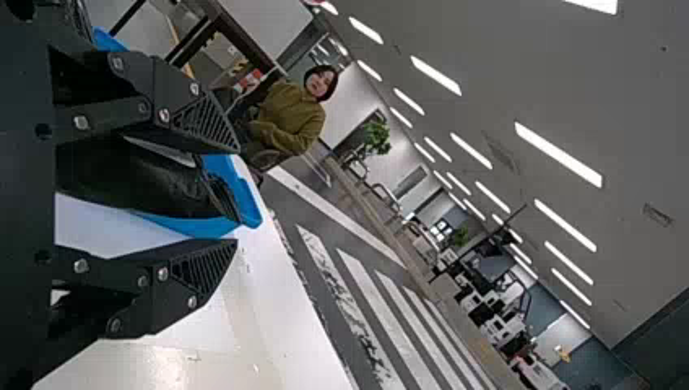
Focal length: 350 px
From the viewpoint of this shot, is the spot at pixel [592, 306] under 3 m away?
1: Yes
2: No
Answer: 2
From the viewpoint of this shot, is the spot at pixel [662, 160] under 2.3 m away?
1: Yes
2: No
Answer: 2
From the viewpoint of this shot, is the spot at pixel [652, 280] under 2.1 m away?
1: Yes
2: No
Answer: 2
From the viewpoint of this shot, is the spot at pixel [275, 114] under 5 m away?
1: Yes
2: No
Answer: 1
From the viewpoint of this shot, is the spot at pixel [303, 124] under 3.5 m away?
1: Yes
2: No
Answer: 1
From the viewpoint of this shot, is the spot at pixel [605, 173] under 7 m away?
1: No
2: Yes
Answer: 2
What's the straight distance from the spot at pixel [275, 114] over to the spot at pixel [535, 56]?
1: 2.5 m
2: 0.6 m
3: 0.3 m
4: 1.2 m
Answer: 1
